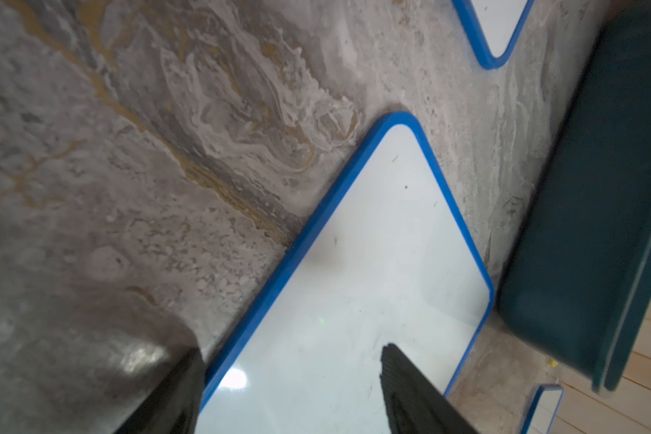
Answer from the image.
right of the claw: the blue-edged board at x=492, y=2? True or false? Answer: True.
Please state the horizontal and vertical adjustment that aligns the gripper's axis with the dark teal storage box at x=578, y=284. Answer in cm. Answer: 22.4 cm to the right, then 4.9 cm down.
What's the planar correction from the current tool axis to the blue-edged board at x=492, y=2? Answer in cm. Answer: 11.3 cm to the right, then 12.1 cm up.
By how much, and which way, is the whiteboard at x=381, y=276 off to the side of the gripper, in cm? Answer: 4.9 cm to the right.
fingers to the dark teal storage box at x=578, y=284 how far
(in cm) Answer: 24.6 cm.
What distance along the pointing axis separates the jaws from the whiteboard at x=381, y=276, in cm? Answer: 4.9 cm.
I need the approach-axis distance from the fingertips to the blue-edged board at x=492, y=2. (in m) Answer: 0.115 m.
